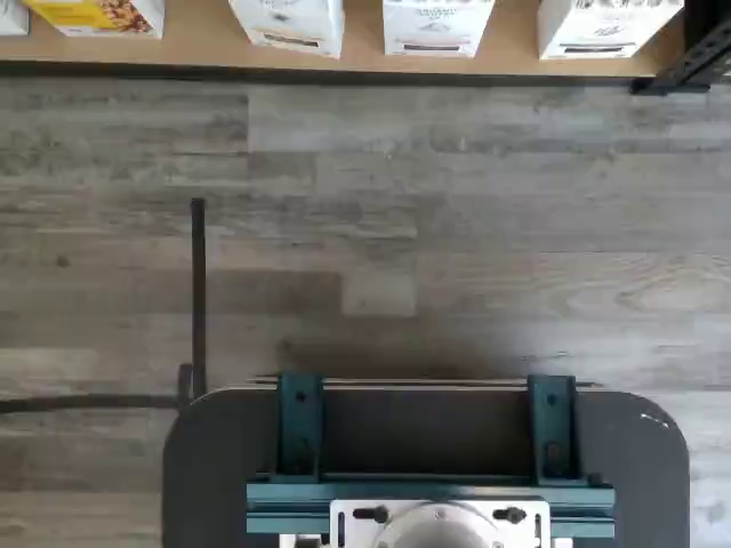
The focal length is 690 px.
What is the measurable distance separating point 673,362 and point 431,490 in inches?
21.29

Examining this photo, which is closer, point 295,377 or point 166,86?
point 295,377

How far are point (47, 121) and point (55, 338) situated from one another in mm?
315

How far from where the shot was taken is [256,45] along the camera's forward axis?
924 mm

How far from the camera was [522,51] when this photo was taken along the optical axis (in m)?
0.920

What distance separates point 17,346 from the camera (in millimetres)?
1011

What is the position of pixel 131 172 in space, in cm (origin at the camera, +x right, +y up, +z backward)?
(-35.2, 16.5, -100.3)

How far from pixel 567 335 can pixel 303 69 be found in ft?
1.709

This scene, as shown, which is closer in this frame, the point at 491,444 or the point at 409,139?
the point at 491,444

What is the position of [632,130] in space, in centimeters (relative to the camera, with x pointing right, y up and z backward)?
(36.6, 22.2, -98.7)

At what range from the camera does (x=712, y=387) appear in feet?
3.226

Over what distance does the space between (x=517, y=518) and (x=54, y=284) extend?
74.9 centimetres

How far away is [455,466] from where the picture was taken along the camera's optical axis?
0.660m

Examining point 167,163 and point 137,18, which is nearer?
point 137,18

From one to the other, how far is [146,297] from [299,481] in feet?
1.606

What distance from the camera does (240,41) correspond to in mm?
926

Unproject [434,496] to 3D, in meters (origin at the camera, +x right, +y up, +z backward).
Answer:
(0.052, -0.182, -0.599)

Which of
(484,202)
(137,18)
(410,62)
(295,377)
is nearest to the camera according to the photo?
(295,377)

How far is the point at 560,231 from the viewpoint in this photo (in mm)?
987

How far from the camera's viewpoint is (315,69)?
36.50 inches

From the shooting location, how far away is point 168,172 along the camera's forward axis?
100.1 cm

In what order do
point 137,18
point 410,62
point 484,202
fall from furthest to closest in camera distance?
point 484,202 → point 410,62 → point 137,18

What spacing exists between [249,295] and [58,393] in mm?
312
